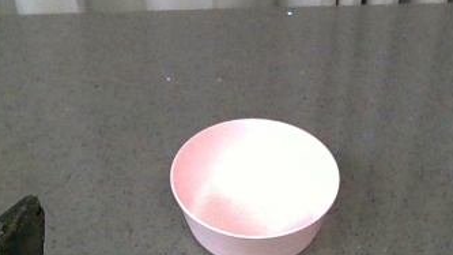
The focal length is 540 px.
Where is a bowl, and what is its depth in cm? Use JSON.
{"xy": [253, 190], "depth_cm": 43.0}
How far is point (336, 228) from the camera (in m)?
0.397
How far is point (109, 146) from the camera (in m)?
0.478
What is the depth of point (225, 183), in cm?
43.4
